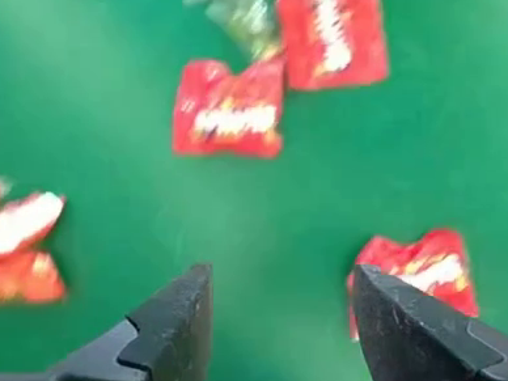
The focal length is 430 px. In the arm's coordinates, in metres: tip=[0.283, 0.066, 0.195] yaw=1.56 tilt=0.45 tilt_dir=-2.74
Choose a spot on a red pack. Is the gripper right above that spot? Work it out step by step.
Red pack: pixel (329, 12)
Spot straight below the gripper: (319, 254)
Error right in the image ≈ 0.008 m
Error up in the image ≈ 0.174 m
Image right, in the arm's axes = (cos(yaw), sin(yaw)) = (cos(1.56), sin(1.56)) = (0.011, 1.000)
Image up, in the arm's axes = (-sin(yaw), cos(yaw)) = (-1.000, 0.011)
Move = error right * image right + error up * image up = 0.008 * (0.011, 1.000) + 0.174 * (-1.000, 0.011) = (-0.174, 0.010) m
New position = tip + move = (0.283, 0.066) + (-0.174, 0.010) = (0.109, 0.076) m
Distance to move = sqrt((-0.174)^2 + 0.010^2) = 0.174 m
Lined up (within 0.02 m)? 0.174 >= 0.02, so no
